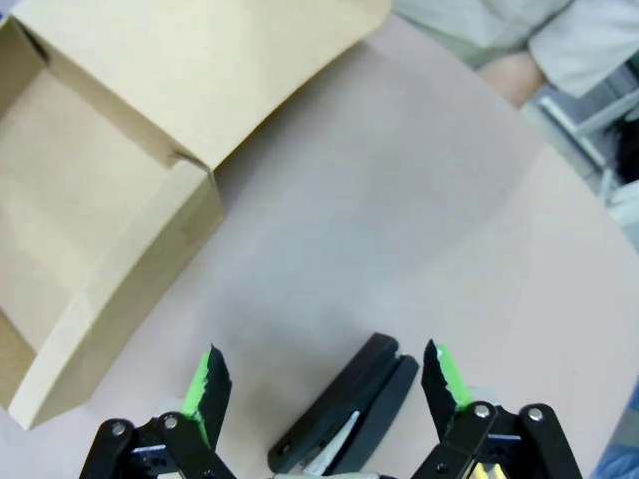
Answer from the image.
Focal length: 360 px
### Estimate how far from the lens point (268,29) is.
That's 21.1 centimeters.

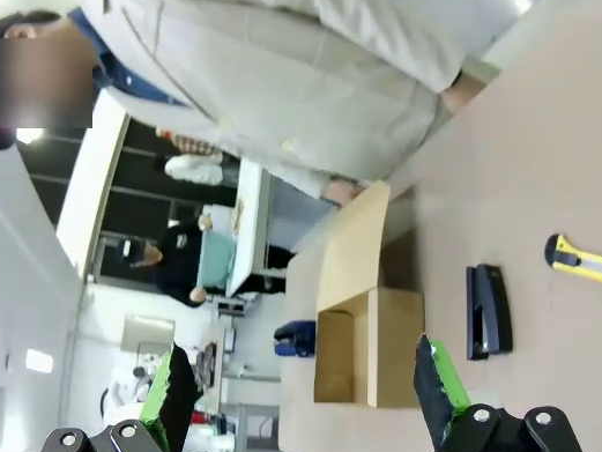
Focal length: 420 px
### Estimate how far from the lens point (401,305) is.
That's 62.5 centimeters.

